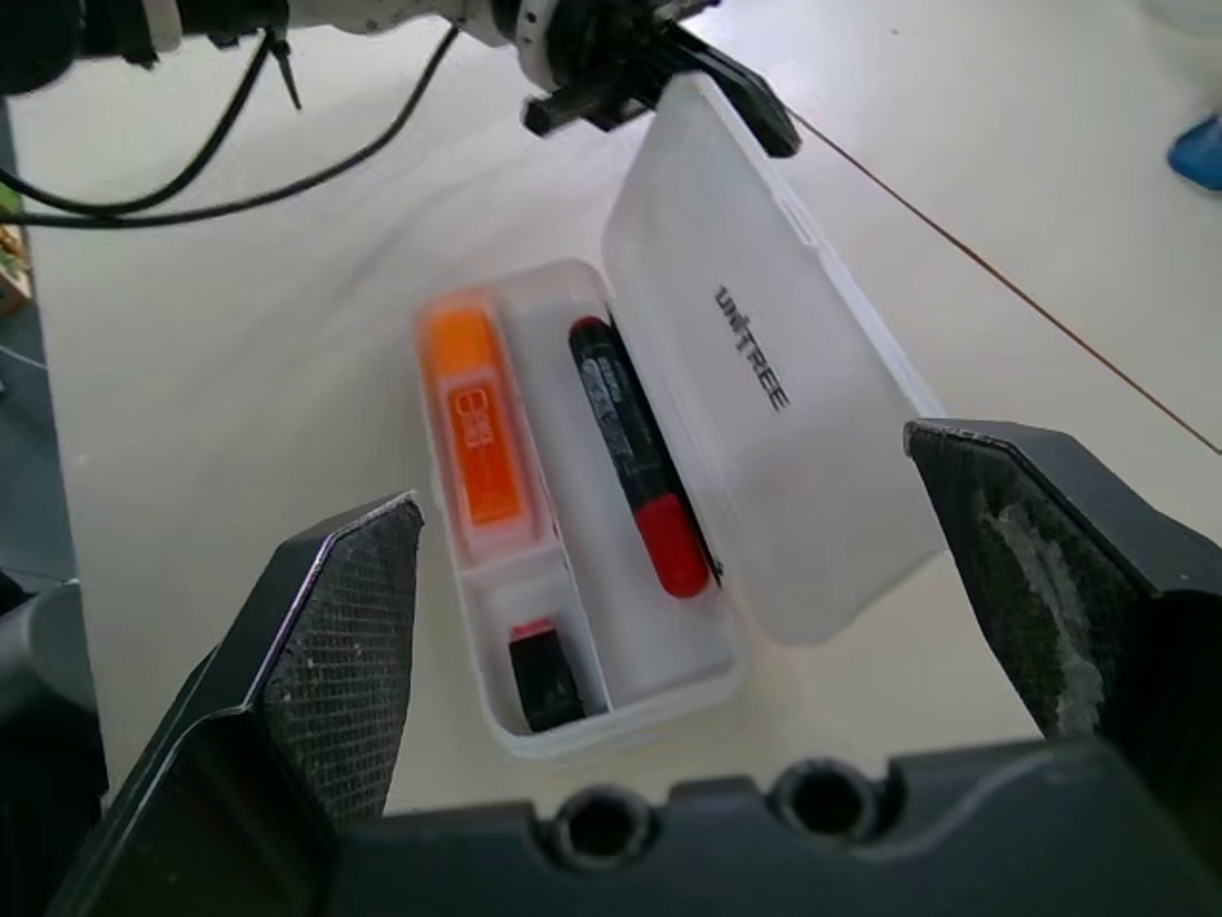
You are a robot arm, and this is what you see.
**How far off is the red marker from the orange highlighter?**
60 millimetres

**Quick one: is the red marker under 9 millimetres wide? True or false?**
false

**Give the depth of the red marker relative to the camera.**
269 millimetres

